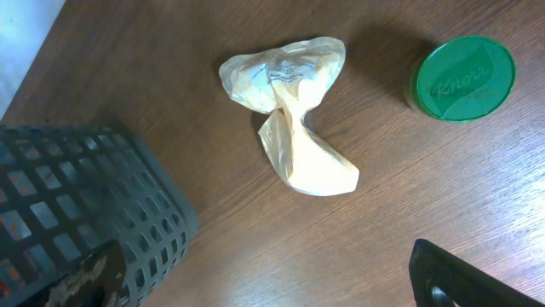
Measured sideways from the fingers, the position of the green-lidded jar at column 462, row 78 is 0.15 meters right.
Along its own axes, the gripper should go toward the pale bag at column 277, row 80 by 0.01 meters right and 0.02 meters up.
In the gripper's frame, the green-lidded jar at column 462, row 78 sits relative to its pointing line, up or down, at 0.04 meters up.
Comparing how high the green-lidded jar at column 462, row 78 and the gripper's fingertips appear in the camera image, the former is higher.
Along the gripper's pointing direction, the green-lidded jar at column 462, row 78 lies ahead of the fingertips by 0.15 meters.
